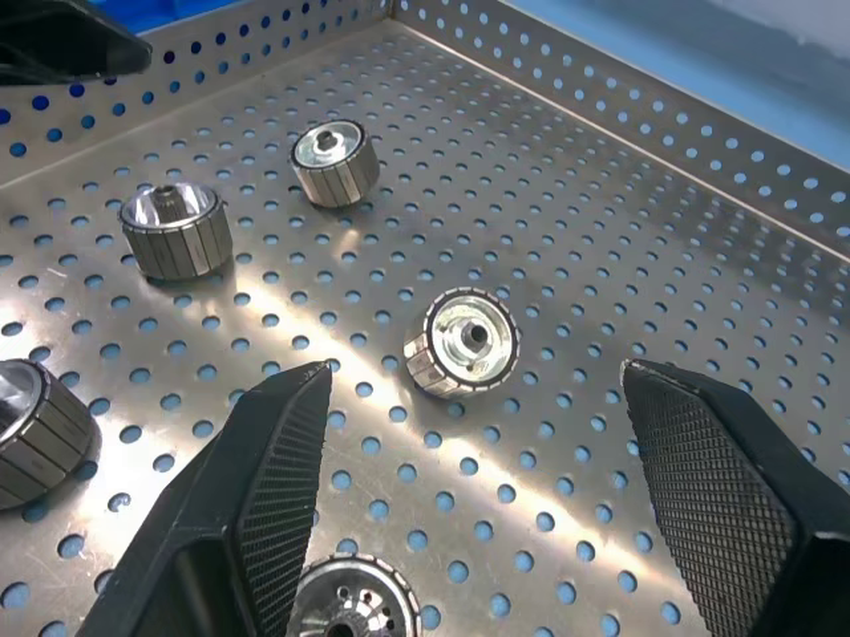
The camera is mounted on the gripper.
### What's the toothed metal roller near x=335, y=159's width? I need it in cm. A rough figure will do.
Approx. 4 centimeters.

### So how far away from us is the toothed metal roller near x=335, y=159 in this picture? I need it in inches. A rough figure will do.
Approx. 10 inches.

